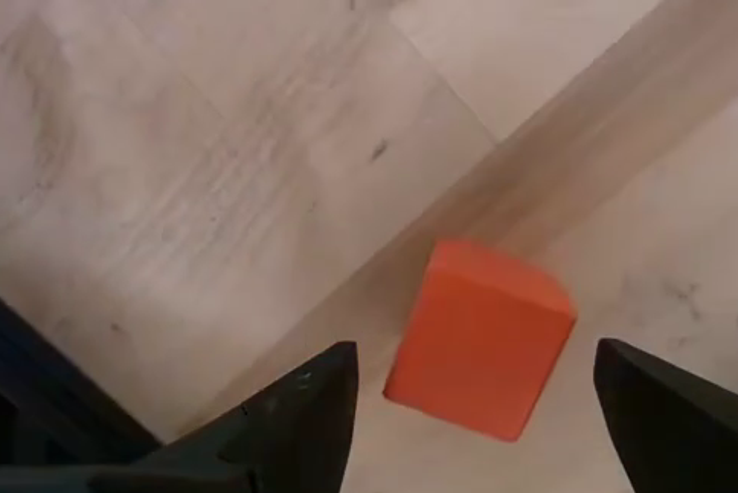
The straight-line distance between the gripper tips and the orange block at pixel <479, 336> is 1.9 centimetres.
